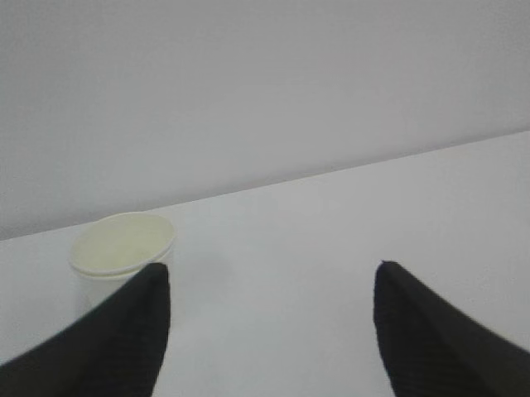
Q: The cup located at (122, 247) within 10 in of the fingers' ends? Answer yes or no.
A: yes
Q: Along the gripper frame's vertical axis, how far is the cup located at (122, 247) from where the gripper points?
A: down by 3.2 in
